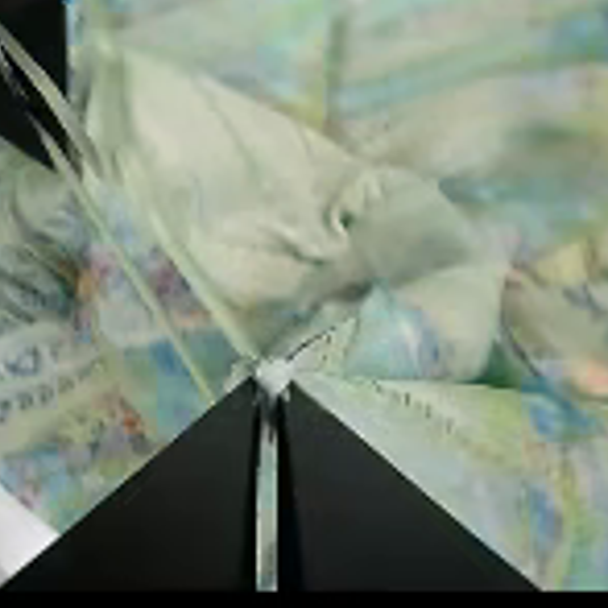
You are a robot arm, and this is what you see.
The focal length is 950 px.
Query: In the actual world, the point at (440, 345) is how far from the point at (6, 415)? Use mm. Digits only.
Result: 205
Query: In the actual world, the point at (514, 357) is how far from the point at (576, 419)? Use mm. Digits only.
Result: 39
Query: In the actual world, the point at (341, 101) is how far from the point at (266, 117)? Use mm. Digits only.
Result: 41
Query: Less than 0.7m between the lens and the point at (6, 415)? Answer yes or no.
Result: yes
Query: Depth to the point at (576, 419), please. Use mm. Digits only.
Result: 377
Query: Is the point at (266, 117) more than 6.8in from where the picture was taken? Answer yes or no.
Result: yes
